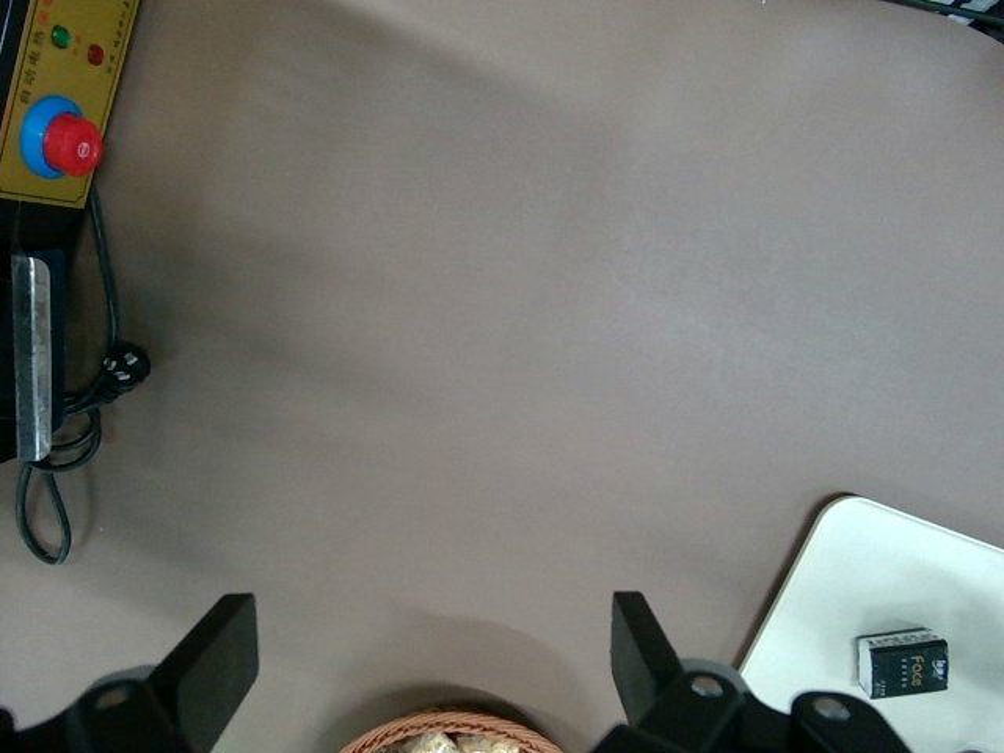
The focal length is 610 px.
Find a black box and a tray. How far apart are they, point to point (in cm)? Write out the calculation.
Black box: at (904, 661), depth ≈ 52.9 cm
Tray: at (855, 573), depth ≈ 54.0 cm
Offset across the image ≈ 8.2 cm
Depth offset = 54.0 − 52.9 = 1.1 cm
Distance = √(offset across the image² + depth offset²) = √(8.2² + 1.1²) = 8.3 cm
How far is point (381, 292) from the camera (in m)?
0.509
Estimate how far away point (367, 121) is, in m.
0.488
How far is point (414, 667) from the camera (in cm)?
56.8
